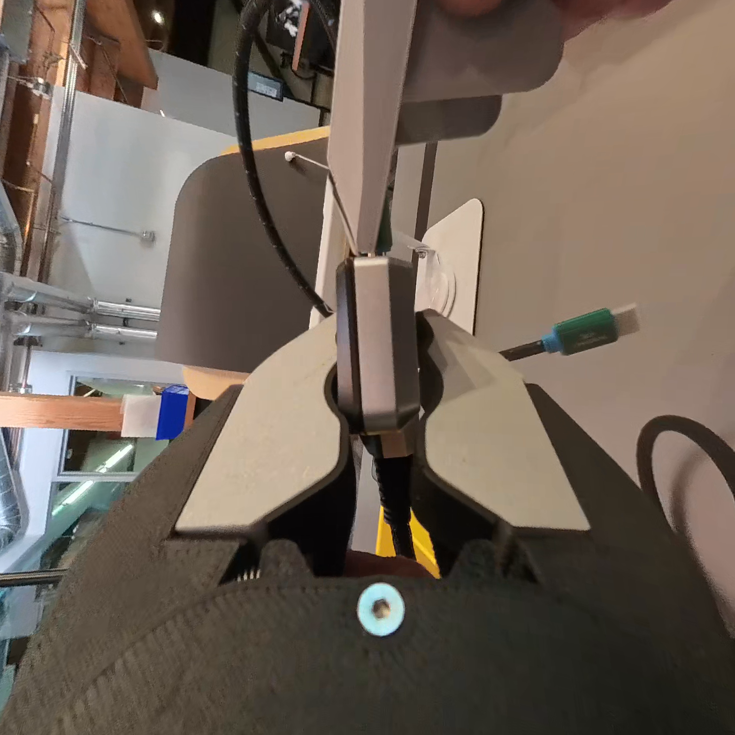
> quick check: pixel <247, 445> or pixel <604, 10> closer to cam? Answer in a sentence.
I'd say pixel <247, 445>.
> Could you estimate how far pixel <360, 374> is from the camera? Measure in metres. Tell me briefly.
Estimated at 0.082 meters.
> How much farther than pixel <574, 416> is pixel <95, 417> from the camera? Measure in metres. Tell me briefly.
By about 2.220 meters.
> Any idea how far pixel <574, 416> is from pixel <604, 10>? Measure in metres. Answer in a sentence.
It's about 0.249 meters.
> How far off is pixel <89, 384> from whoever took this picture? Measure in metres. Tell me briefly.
Estimated at 3.817 meters.
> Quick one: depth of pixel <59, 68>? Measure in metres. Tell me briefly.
Approximately 3.781 meters.
